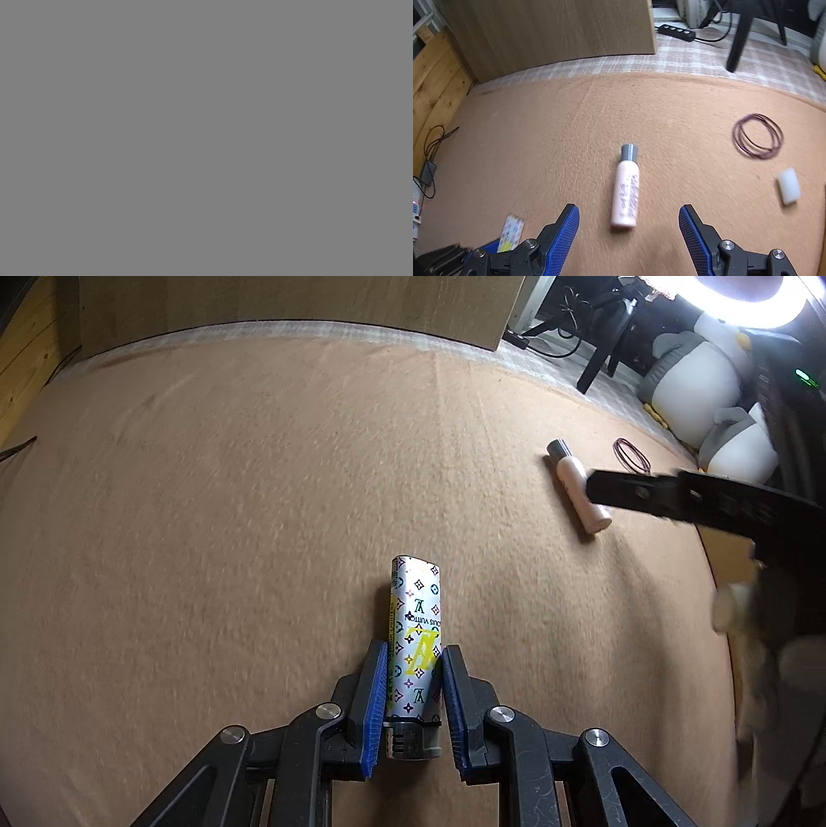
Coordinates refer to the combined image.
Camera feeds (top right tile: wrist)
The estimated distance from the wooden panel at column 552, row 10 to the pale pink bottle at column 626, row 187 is 30.0 centimeters.
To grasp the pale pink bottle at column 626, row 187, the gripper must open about 2.1 centimeters.
